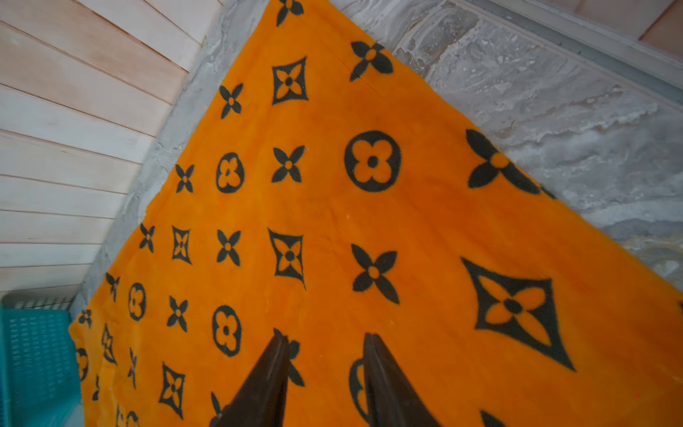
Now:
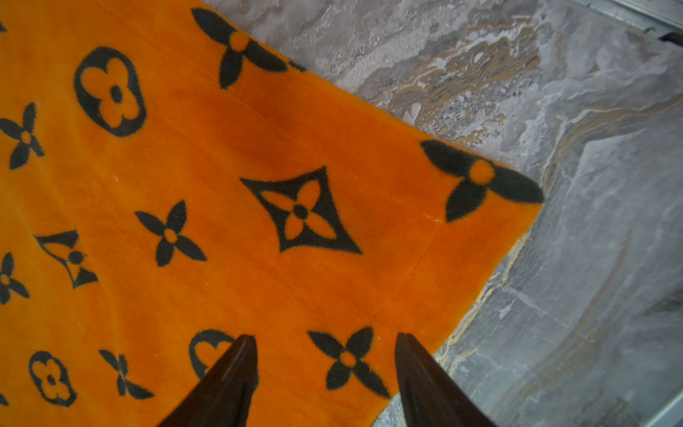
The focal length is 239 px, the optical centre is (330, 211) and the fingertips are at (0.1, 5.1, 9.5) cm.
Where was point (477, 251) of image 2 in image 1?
out of view
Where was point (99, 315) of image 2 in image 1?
[286, 303]
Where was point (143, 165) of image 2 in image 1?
[373, 215]
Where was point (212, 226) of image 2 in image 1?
[415, 281]
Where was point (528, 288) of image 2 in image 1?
out of view
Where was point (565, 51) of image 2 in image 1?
out of view
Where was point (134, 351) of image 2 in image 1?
[304, 343]
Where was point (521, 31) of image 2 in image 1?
out of view
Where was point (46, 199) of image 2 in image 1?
[287, 209]
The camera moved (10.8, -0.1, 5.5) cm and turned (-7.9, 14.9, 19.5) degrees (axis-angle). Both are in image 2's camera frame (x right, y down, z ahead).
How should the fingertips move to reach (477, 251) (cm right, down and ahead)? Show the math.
Same point in image 1: out of view, so can't triangulate
Depth by eye: about 13.0 cm
Right of the camera = (x - centre x) * depth / focal length = (477 - 330) * 13.0 / 239 = 8.0 cm
Down from the camera = (y - centre y) * depth / focal length = (251 - 211) * 13.0 / 239 = 2.2 cm
From the fingertips = (right, down, depth) - fingertips = (8.0, 2.2, 13.0) - (0.1, 5.1, 9.5) = (7.9, -2.9, 3.5) cm
Would closing now pinch that exact spot? no
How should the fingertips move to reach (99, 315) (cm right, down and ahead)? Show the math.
Same point in image 1: (286, 303)
Lens distortion: small
Corrected for the turn = (286, 303) rotated by (7.9, -14.9, -19.5) degrees = (252, 292)
Parallax in x = 252 - 99 = 153 px
Pixels from centre = 252 - 330 = -78 px
Depth = (focal length * move right - pixels from centre * move ahead) / parallax = (239 * 10.8 - (-78) * 5.5) / 153 = (2581.2 - (-429)) / 153 = 3010.2 / 153 = 19.7 cm
Right of the camera: about -19.0 cm
Down from the camera: about 8.0 cm
From the fingertips = (right, down, depth) - fingertips = (-19.0, 8.0, 19.7) - (0.1, 5.1, 9.5) = (-19.1, 2.9, 10.2) cm
Would closing now pinch that exact spot? no
